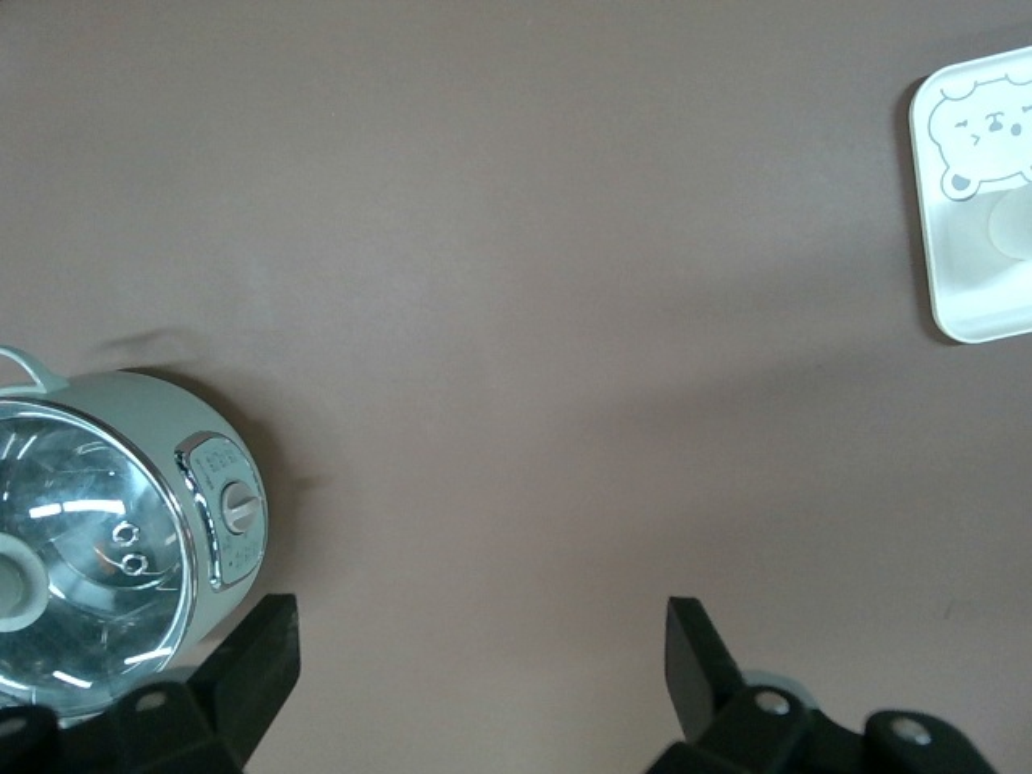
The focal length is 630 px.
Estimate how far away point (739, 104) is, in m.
0.503
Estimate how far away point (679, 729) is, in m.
0.587
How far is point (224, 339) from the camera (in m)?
0.548
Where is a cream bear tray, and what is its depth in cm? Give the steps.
Location: (973, 108)
Edge pixels: (971, 62), (971, 341)
Size in the image = 341 − 62 = 279 px
True size ≈ 22.0 cm
Distance = focal length × true size / size in the image = 630 × 22.0 / 279 = 49.7 cm
